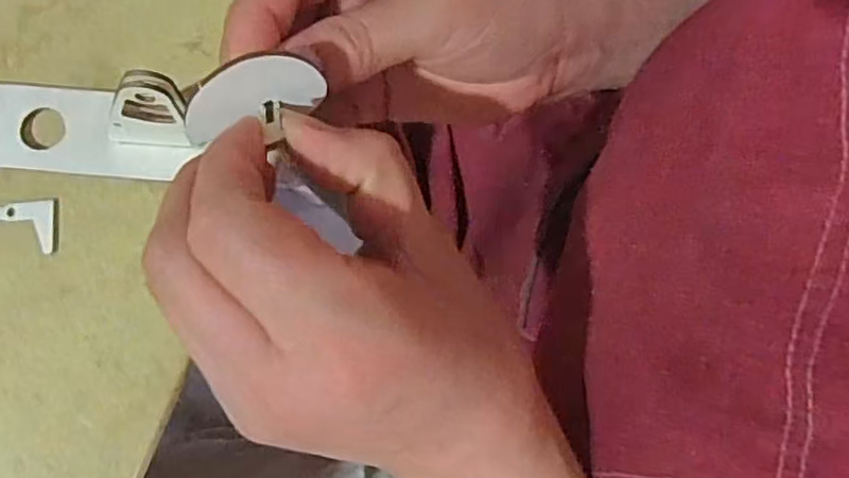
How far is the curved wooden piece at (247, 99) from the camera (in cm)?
21.5
